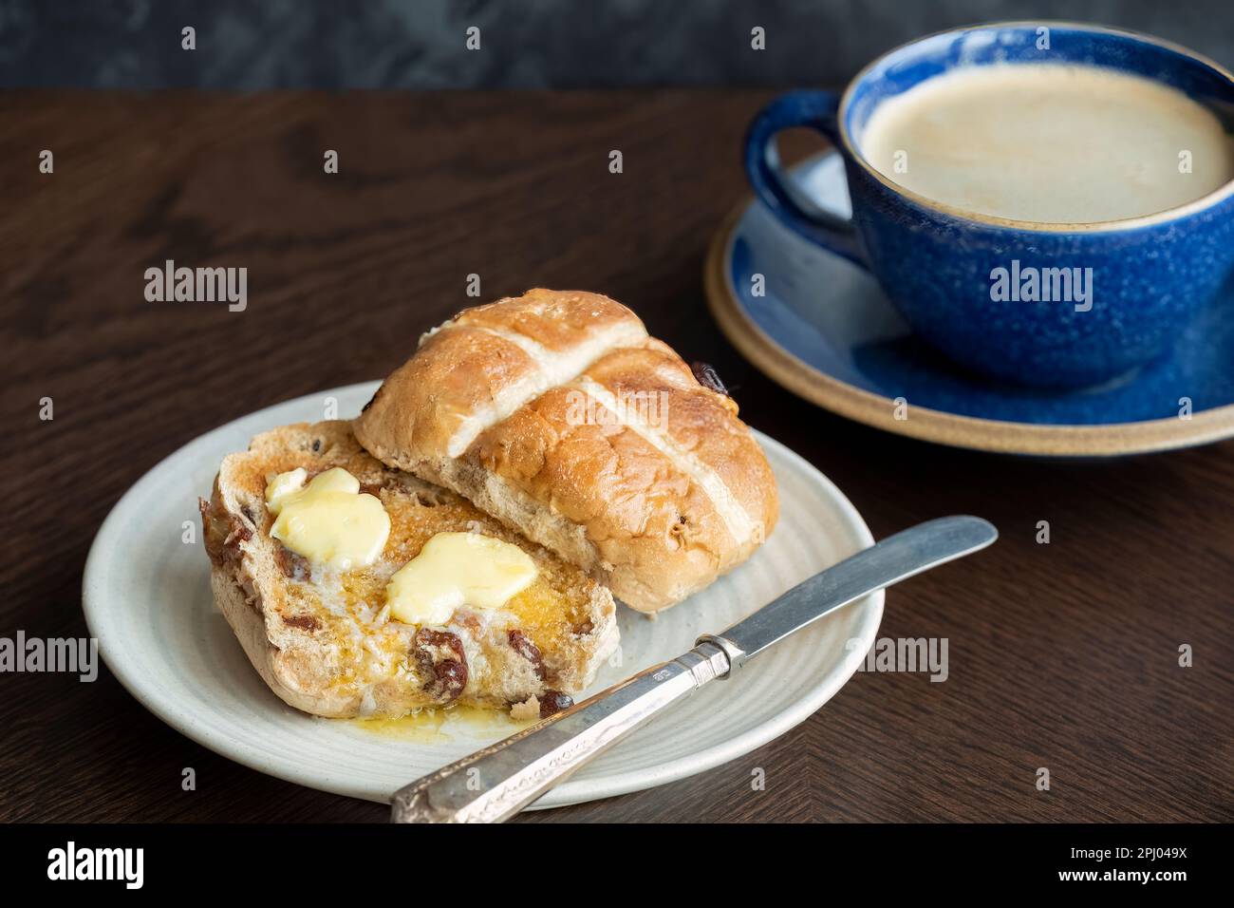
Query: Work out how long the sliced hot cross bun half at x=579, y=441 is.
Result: 0.091 m
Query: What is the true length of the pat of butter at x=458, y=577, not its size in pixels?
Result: 0.032 m
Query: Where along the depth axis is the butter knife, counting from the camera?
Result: 0.455 m
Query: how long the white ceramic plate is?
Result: 0.170 m
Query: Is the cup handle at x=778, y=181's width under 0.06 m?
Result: yes
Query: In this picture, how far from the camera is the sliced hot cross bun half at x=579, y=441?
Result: 0.484 m
